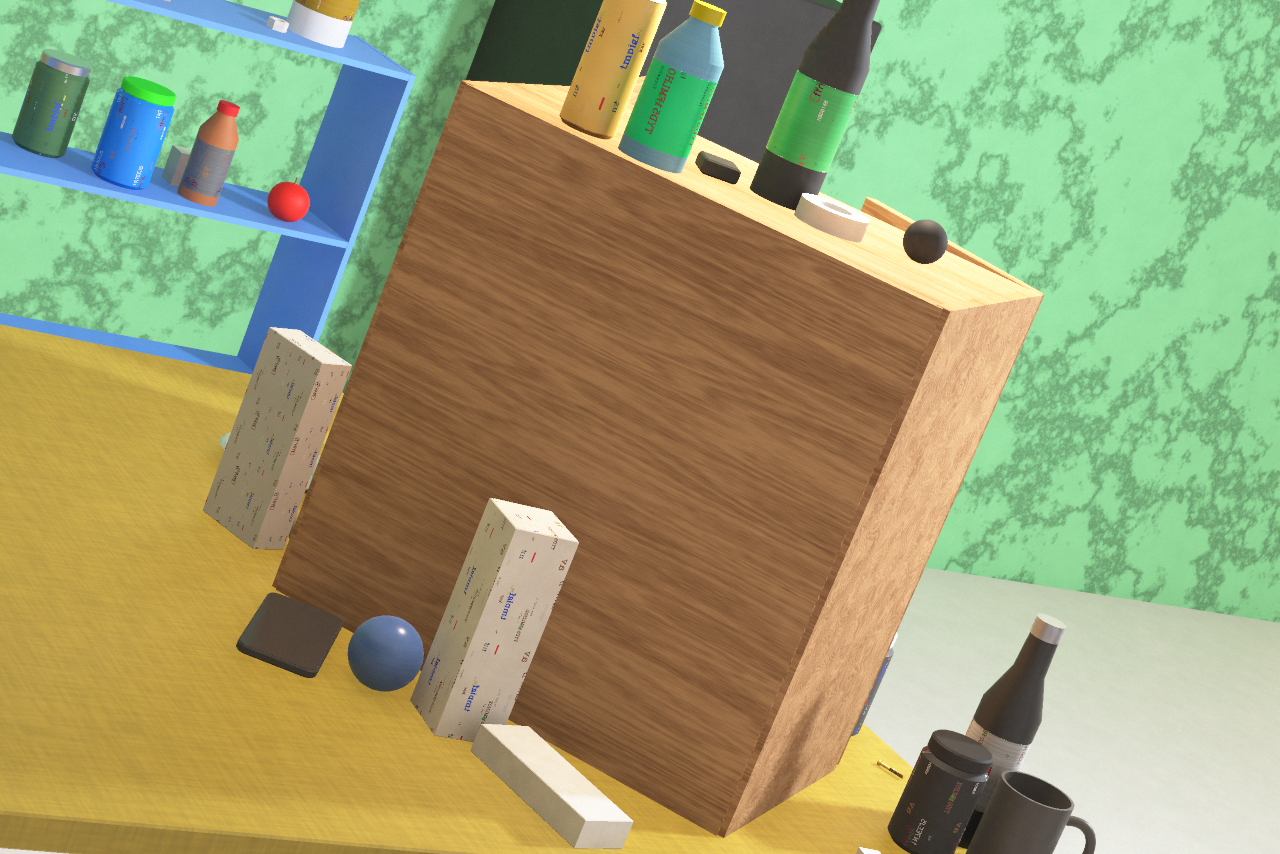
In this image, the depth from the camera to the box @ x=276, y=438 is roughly 2.64 metres.
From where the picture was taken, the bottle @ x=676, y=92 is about 2.40 metres away.
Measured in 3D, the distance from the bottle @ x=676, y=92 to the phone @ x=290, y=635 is 0.59 metres.
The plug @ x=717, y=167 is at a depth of 2.49 metres.
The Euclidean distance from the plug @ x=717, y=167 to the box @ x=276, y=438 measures 0.51 metres.
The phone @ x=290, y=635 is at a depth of 2.47 metres.
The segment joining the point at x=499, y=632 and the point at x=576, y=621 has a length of 0.10 metres.
